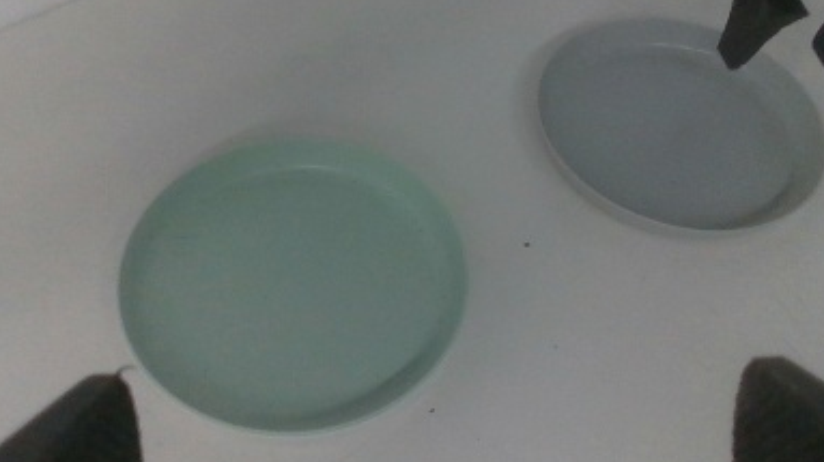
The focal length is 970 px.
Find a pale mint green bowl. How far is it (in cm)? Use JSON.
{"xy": [291, 284], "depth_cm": 55.6}
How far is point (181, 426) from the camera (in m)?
0.497
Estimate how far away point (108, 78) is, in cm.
66.4
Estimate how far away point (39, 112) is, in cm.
63.6
